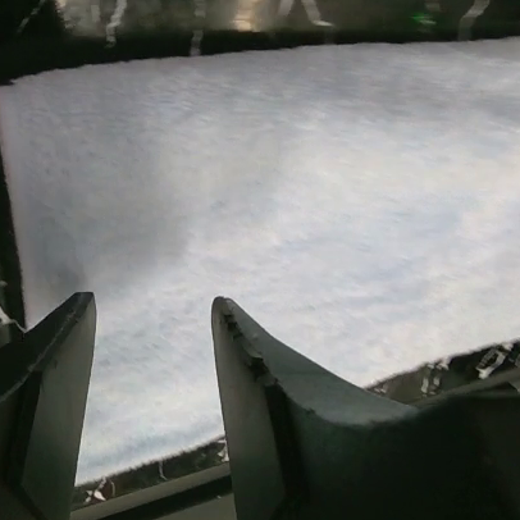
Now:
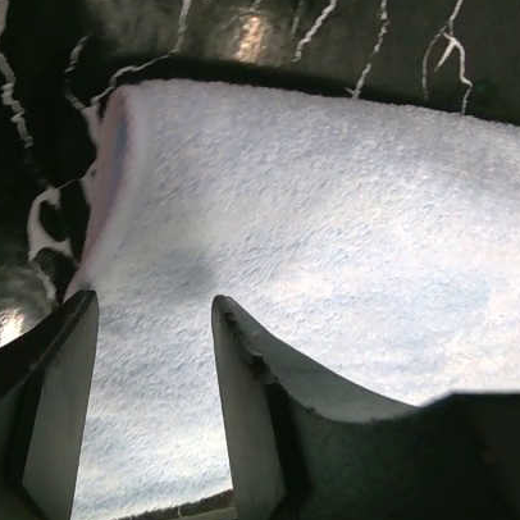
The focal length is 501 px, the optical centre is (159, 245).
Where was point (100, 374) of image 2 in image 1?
hidden
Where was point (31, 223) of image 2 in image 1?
out of view
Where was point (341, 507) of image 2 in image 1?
on the gripper
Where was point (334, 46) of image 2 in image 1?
[150, 22]
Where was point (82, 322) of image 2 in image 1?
on the gripper
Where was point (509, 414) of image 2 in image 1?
on the gripper
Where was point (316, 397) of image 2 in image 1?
on the gripper
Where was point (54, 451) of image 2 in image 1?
on the gripper
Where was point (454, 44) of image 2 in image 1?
out of view
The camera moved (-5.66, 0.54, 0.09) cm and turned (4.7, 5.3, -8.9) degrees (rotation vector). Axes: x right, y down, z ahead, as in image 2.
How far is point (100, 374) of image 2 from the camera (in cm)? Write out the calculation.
Same point in image 1: hidden, so can't triangulate
Depth by eye ~ 16.5 cm
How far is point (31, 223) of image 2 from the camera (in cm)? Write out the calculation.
Same point in image 1: out of view, so can't triangulate
Depth by eye ~ 13.9 cm
